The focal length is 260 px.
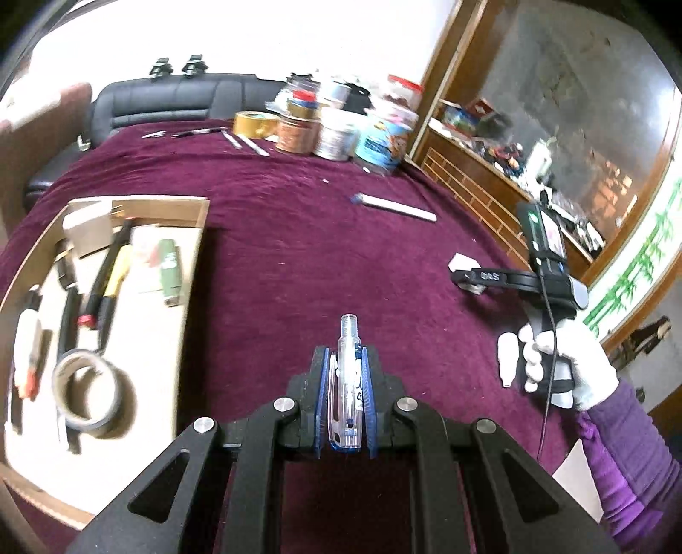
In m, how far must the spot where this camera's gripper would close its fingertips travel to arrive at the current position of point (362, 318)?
0.12

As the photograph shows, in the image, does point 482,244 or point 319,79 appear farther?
point 319,79

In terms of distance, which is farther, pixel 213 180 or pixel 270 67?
pixel 270 67

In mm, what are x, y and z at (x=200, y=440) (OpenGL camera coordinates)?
(-40, -43, -57)

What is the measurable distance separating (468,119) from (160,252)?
1.46 meters

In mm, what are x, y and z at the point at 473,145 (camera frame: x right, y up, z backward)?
(726, 786, -1155)

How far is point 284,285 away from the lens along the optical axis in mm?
244

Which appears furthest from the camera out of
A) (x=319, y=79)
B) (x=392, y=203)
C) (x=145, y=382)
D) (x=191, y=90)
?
(x=319, y=79)

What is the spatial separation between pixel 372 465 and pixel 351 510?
0.124 feet

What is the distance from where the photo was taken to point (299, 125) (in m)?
0.43

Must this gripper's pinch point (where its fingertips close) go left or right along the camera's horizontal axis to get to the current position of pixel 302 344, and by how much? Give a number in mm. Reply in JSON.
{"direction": "left", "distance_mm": 31}

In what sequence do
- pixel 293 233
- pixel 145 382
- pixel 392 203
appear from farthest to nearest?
pixel 392 203 → pixel 293 233 → pixel 145 382

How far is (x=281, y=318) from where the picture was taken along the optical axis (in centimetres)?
21.7

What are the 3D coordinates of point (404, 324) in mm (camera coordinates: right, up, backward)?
(63, -37, -256)

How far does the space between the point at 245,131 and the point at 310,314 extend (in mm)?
496

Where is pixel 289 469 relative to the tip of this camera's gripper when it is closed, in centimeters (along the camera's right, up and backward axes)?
(-3.4, -8.2, -0.6)

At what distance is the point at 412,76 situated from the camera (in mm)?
1389

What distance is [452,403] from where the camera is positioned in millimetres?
207

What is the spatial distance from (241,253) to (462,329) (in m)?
0.26

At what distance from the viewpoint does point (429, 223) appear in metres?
0.44

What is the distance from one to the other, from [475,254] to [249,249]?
0.37 m

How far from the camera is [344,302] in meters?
0.25

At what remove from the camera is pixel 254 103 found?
109.9 centimetres

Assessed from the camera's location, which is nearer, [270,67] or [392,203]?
[392,203]

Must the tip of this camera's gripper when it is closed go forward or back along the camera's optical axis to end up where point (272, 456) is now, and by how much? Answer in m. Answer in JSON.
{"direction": "back", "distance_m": 0.075}

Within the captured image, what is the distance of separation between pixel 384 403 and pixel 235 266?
0.682 ft

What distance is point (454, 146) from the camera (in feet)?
3.67
